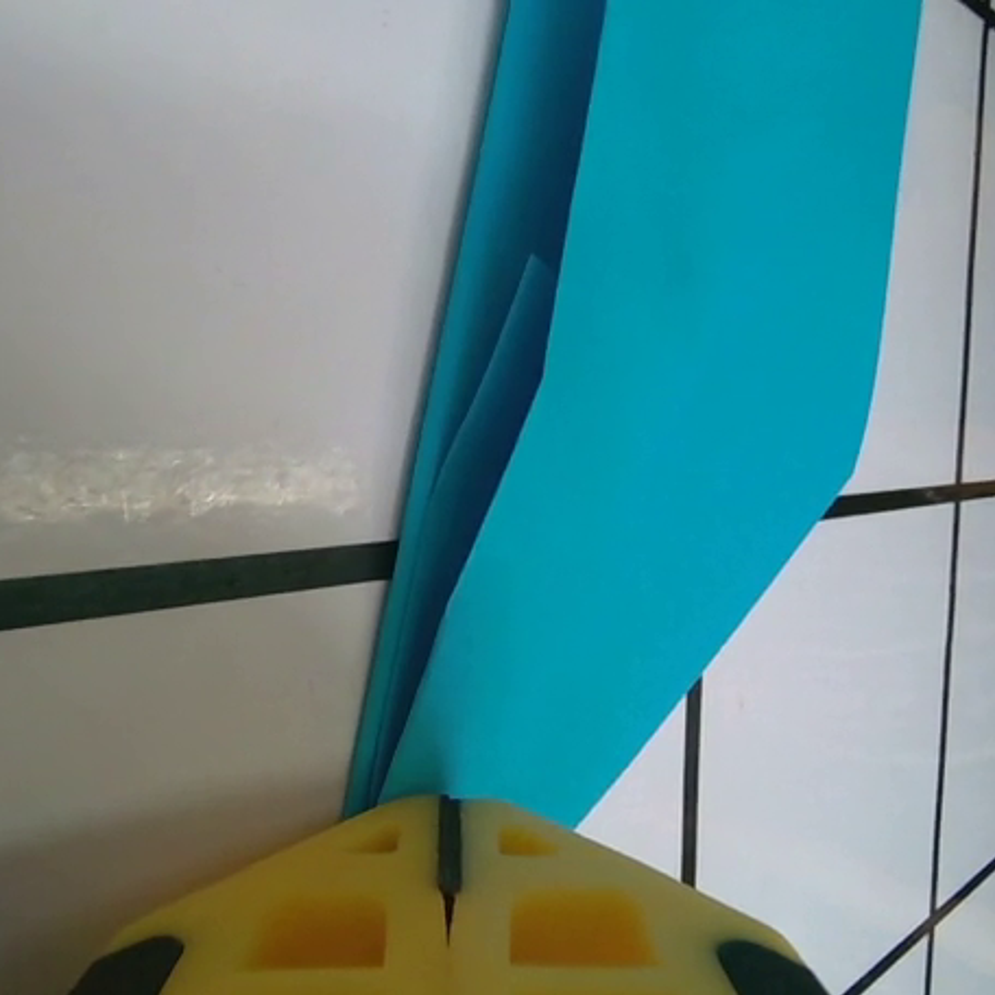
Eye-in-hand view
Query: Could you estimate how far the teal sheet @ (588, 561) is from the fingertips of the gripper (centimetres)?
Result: 3.7
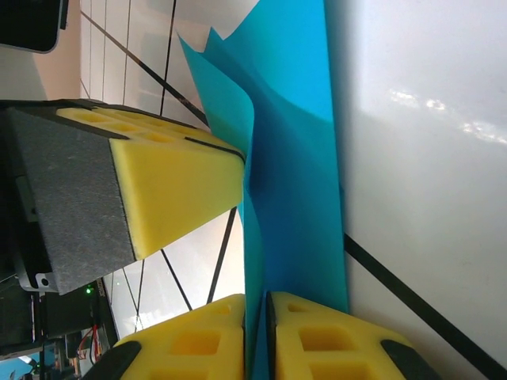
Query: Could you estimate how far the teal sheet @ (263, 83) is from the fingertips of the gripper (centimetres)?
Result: 7.0
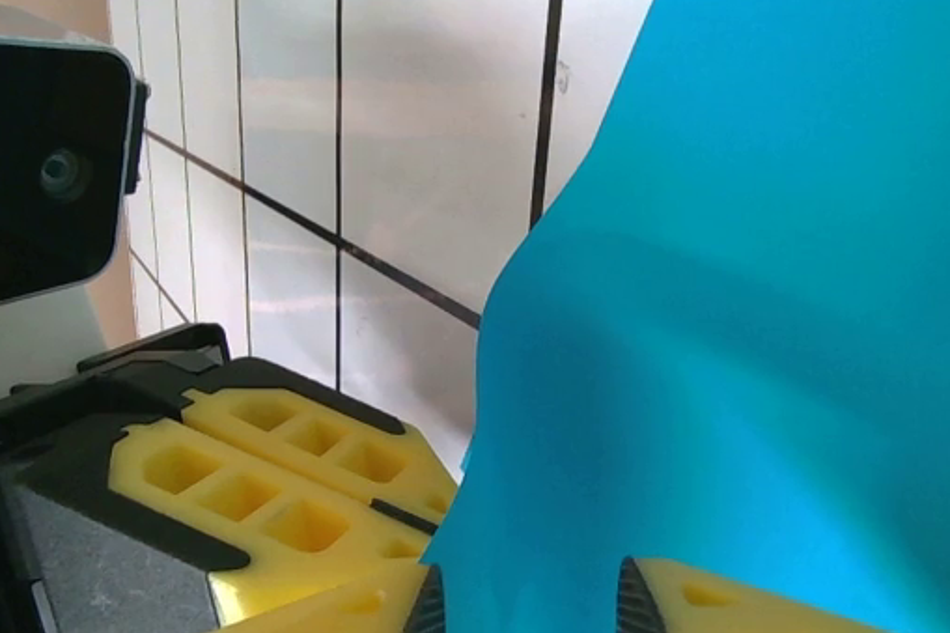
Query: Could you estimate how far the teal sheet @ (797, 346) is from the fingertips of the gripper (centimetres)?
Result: 5.1
